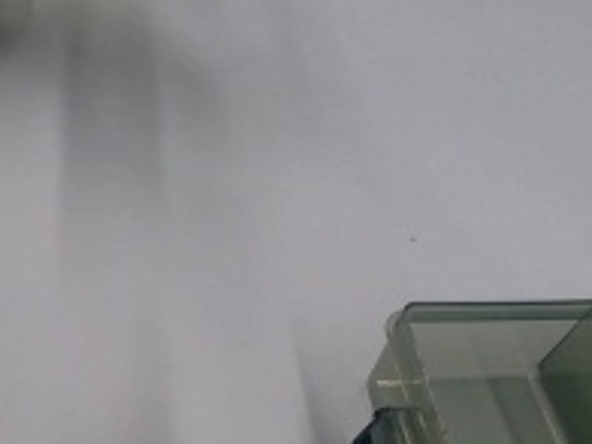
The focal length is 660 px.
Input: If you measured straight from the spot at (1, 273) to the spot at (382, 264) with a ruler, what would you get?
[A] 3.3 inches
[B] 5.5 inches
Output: [B]
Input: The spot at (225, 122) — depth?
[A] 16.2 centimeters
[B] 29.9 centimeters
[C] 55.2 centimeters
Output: [B]
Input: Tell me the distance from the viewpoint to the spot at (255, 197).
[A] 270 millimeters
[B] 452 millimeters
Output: [A]
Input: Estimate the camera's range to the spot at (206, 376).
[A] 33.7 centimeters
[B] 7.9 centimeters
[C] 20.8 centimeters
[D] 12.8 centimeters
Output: [C]
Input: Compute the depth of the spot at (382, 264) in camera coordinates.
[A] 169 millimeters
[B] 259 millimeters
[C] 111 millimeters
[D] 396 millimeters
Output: [B]
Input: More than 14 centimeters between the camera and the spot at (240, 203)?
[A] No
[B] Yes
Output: [B]
